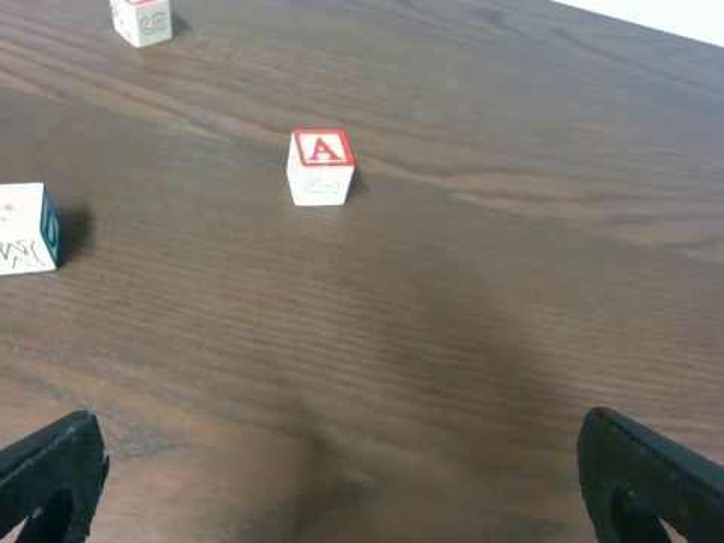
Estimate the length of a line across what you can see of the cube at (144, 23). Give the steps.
Real size ≈ 3.9 cm
Edge pixels: (113, 23), (171, 23)
Size in the image = 171 − 113 = 58 px
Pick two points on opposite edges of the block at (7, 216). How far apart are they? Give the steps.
Real size ≈ 3.9 cm
Edge pixels: (6, 184), (11, 273)
Size in the image = √((11 − 6)² + (273 − 184)²) = 89 px
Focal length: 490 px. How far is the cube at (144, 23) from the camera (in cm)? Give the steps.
Distance = focal length × real size / size in the image = 490 × 3.9 / 58 = 32.9 cm
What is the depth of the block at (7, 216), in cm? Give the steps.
Distance = focal length × real size / size in the image = 490 × 3.9 / 89 = 21.5 cm
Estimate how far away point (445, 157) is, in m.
0.327
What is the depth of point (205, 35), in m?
0.361
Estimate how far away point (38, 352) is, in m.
0.203
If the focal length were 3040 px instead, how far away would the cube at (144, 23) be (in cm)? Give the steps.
Distance = focal length × real size / size in the image = 3040 × 3.9 / 58 = 204.4 cm
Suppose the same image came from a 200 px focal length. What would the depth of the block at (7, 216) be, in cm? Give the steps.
Distance = focal length × real size / size in the image = 200 × 3.9 / 89 = 8.8 cm
